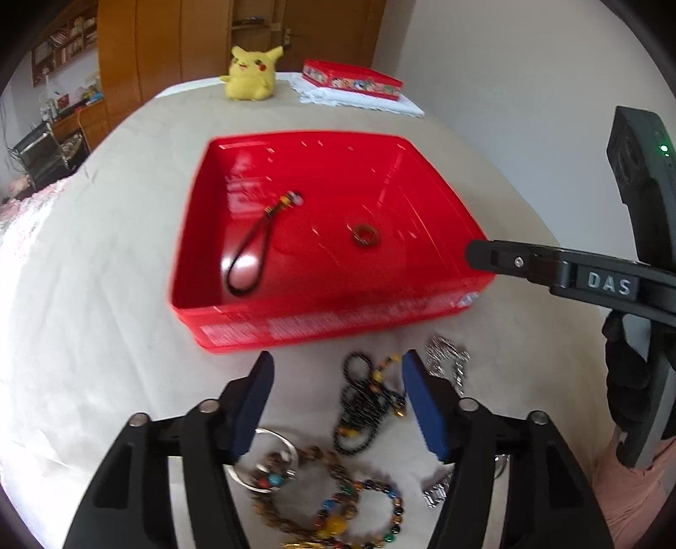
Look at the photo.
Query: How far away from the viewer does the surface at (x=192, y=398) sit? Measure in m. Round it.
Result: Approximately 0.16 metres
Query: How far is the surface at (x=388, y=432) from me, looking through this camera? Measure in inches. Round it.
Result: Approximately 7 inches
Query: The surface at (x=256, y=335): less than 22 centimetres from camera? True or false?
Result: True
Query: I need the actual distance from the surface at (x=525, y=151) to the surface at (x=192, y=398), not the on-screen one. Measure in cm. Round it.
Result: Approximately 134 centimetres
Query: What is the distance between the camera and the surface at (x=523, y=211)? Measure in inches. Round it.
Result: Approximately 16 inches
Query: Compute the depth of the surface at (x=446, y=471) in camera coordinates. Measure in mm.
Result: Approximately 151 millimetres
